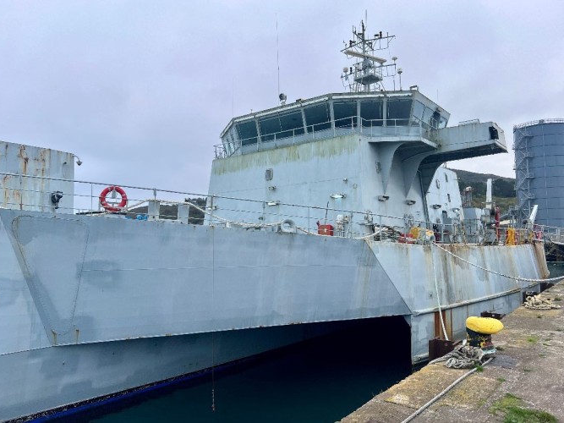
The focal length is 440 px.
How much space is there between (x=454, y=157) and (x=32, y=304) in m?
13.2

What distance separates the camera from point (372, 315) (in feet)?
32.8

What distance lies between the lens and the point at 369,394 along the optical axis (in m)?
9.66

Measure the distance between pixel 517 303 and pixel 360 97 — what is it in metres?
11.2

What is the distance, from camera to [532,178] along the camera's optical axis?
130 feet

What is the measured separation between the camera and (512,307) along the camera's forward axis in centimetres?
1684

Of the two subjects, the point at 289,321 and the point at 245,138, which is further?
the point at 245,138

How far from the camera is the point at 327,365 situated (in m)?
11.7

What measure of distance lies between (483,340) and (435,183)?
9.34 m

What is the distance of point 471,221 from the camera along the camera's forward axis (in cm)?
1885

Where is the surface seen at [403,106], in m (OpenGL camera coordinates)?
(3.61, 3.13, -13.00)

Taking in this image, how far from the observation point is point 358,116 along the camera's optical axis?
12558 millimetres

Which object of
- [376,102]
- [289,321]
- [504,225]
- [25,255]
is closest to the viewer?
[25,255]

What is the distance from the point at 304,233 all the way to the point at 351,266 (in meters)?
1.33

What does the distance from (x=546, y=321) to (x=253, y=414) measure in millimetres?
7348

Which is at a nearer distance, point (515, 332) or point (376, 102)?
point (515, 332)

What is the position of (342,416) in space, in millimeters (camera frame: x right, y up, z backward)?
(1138, -3885, -8292)

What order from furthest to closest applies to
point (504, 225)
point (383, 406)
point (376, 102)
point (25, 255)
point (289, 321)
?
point (504, 225)
point (376, 102)
point (289, 321)
point (25, 255)
point (383, 406)

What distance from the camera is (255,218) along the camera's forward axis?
42.7 ft

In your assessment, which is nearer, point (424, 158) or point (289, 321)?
point (289, 321)

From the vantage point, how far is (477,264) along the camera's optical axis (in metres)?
14.2

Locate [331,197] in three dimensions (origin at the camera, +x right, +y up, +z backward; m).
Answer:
(1.35, 0.39, -12.03)

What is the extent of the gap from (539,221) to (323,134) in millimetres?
35463
